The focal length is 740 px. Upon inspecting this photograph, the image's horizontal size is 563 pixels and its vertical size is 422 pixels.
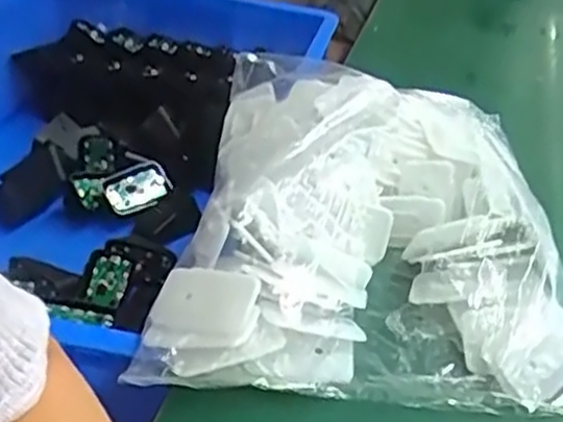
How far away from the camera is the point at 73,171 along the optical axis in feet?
2.608

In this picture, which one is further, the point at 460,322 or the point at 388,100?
the point at 388,100

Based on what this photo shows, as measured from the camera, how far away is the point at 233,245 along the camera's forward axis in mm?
514

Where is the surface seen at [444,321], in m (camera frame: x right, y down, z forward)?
(0.113, 0.076, 0.499)

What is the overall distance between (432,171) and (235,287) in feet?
0.610

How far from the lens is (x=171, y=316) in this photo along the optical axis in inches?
18.75

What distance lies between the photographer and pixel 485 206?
21.71 inches

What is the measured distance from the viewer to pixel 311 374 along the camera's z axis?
45.4cm

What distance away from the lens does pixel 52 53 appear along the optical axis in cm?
86.8

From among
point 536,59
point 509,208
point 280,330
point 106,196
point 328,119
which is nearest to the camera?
point 280,330

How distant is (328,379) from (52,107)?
53.5cm

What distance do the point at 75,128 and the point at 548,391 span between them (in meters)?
0.599

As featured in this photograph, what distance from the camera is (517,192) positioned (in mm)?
520

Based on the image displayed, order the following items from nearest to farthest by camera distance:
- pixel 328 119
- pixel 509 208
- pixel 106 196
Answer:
pixel 509 208 → pixel 328 119 → pixel 106 196

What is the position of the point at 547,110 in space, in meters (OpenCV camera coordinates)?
(0.337, -0.127, 0.915)

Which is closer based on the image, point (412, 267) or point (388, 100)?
point (412, 267)

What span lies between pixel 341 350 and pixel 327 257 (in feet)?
0.215

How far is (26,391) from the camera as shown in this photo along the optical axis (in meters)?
0.316

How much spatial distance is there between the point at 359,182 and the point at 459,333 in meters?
0.145

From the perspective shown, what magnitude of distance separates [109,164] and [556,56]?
0.508 m

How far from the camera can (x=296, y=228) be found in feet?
1.670

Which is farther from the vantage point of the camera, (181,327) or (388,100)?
(388,100)

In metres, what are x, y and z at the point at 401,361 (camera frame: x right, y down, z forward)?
(0.080, 0.100, 0.482)
